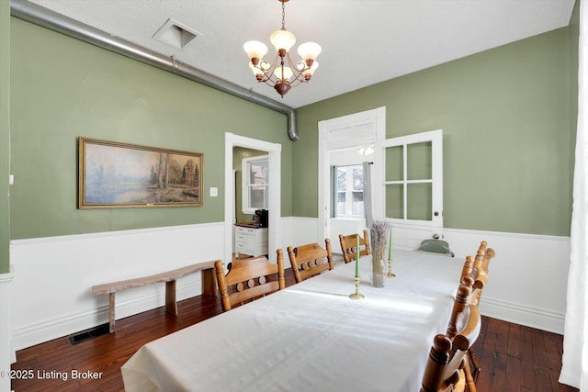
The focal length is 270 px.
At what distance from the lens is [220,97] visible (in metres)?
3.77

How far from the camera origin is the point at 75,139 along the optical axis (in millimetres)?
2549

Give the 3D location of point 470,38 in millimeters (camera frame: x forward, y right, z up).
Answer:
(2752, 1827, 1632)

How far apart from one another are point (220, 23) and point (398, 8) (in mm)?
1598

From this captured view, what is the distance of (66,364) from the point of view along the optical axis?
205 centimetres

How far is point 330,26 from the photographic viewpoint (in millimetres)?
2525

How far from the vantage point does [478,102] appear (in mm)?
3021

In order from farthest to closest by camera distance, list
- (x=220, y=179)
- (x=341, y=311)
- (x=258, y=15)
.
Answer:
(x=220, y=179), (x=258, y=15), (x=341, y=311)

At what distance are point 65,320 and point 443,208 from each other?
4095 millimetres

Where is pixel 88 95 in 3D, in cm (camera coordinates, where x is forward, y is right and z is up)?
(262, -202, 99)

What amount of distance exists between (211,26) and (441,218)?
3201mm

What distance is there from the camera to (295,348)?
3.12ft

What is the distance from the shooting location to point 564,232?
2.54 metres

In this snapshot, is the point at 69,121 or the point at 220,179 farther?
the point at 220,179

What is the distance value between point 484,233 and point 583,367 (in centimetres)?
160

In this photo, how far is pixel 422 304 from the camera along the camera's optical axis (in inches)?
53.3

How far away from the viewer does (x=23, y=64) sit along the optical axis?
2283mm

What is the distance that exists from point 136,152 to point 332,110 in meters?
2.90

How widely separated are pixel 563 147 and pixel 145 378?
3658mm

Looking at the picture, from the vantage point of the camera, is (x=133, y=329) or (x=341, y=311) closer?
(x=341, y=311)

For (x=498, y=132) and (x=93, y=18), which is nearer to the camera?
(x=93, y=18)

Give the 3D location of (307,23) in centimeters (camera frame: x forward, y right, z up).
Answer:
(248, 12, 161)

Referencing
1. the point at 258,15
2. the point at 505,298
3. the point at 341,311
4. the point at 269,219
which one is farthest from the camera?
the point at 269,219
